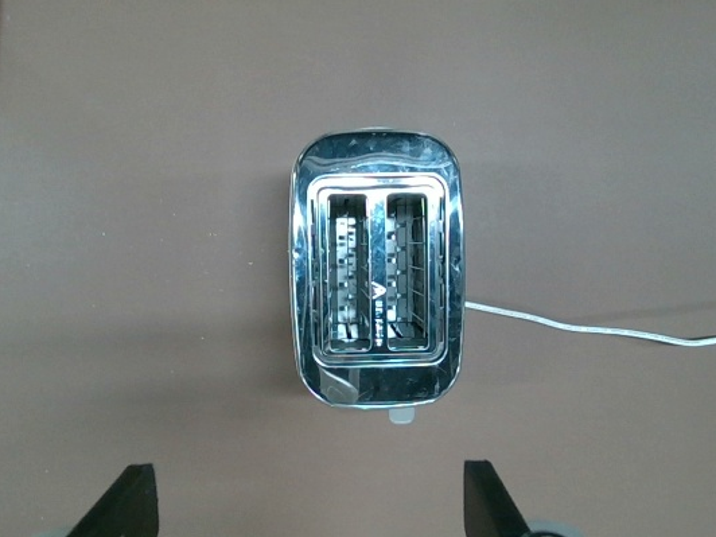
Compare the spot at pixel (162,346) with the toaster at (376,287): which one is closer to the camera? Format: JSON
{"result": "toaster at (376,287)"}
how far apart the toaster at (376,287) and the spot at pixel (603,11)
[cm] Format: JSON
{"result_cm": 46.7}
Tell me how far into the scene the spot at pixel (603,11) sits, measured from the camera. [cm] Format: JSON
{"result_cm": 64.2}
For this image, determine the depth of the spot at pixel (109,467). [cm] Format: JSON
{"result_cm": 63.7}
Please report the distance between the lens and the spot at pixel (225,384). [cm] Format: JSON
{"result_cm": 63.9}
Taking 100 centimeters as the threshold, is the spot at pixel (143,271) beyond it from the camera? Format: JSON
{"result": false}
